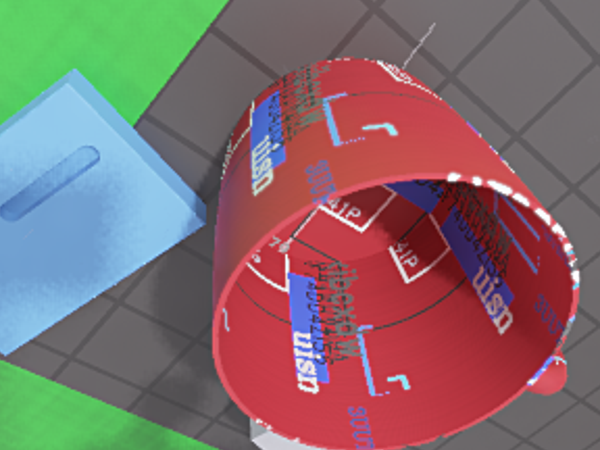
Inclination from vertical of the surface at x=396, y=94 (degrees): 4
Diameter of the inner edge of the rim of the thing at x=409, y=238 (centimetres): 8.7
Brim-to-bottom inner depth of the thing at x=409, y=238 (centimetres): 8.0
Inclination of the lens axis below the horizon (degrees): 55
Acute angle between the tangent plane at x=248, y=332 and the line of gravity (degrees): 2
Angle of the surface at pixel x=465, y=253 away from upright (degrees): 4
